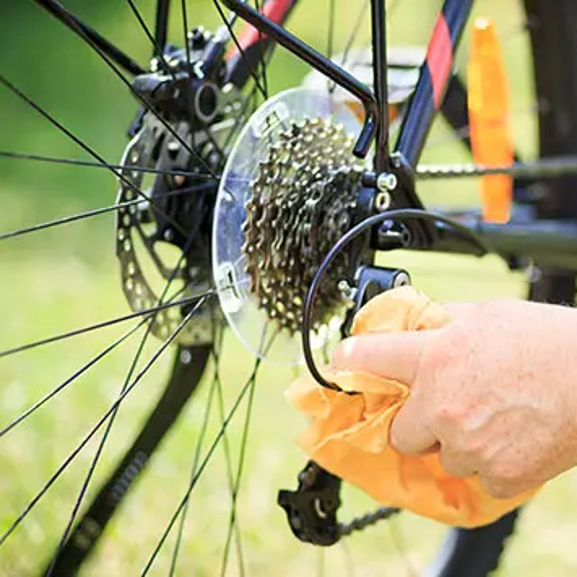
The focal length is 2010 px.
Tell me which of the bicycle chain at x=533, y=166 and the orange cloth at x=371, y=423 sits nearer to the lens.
the orange cloth
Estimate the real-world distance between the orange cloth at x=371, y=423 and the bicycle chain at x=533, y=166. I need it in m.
0.41 m
